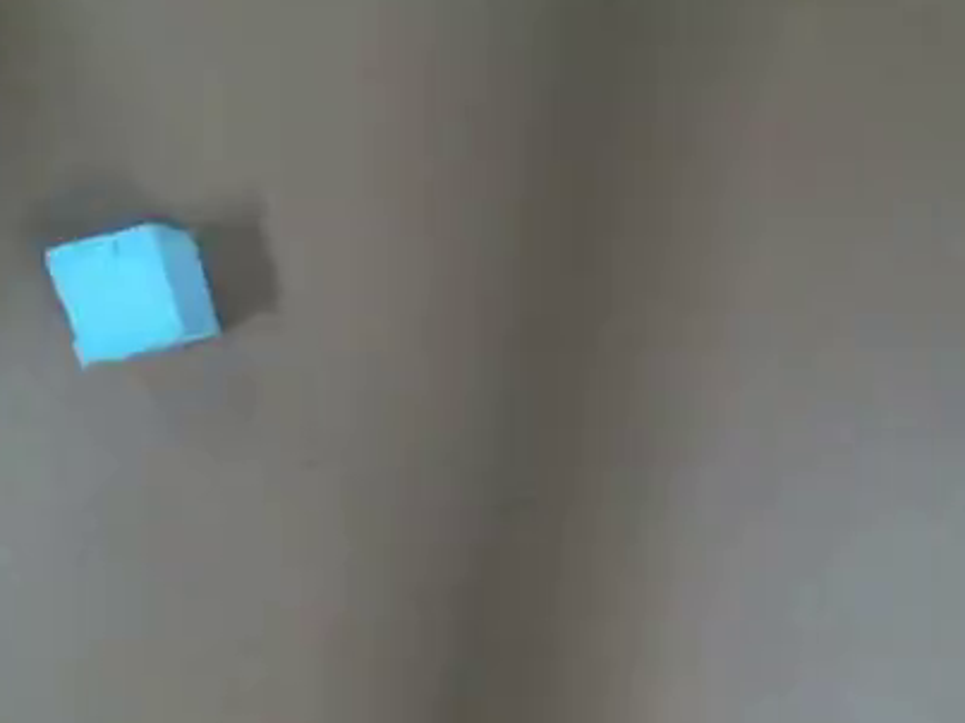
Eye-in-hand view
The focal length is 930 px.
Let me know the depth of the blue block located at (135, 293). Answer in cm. Estimated at 48.2 centimeters.
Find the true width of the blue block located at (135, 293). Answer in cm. Around 7.6 centimeters, I'd say.
